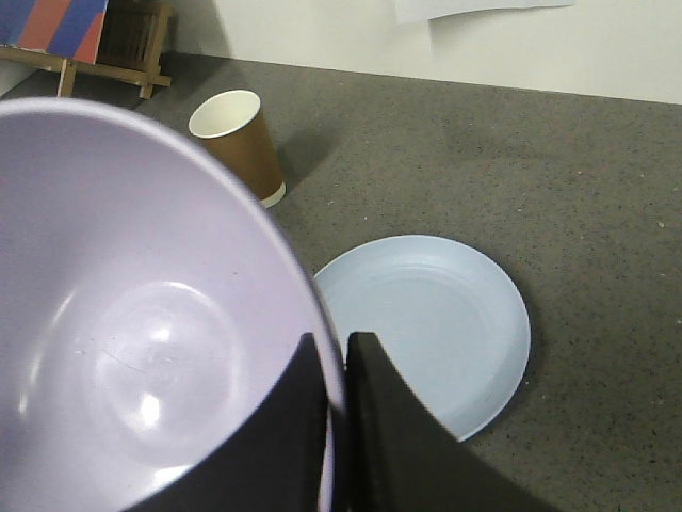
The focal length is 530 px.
What margin of depth does the point at [350, 133] have over the point at [340, 310] (centimeters)? Leave out the unit.
21.2

Is it the case that the point at [303, 100] is closer to the camera than the point at [323, 440]? (yes/no)
no

distance from the point at [20, 136] to the point at [350, 133] (centimeters)? Leave out the unit.
61.8

In three-dimensional space, how far apart are the point at [303, 100] and the point at [503, 380] (centimeters)? Leave out the unit.
55.2

Distance, the point at [323, 440] to the point at [616, 278] (centimeters)? Leave out the unit.
45.4

Ranking the point at [503, 380] and the point at [20, 136] by distance from the camera, which comes out farther?
point at [503, 380]

Find the distance between the point at [616, 278] and the camera. I need it in centimeters. Leave out the unit.
46.7

